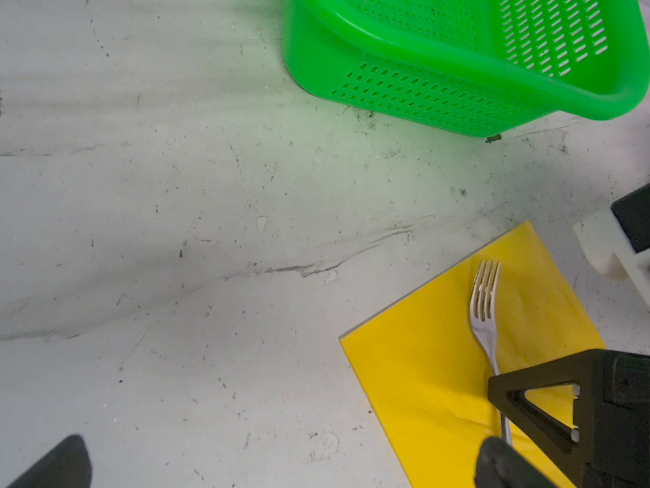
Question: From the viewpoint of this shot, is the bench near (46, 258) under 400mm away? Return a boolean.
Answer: True

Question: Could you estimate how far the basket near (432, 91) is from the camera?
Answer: 260mm.

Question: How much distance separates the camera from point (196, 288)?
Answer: 219mm.

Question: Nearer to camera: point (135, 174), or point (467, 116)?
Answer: Point (135, 174).

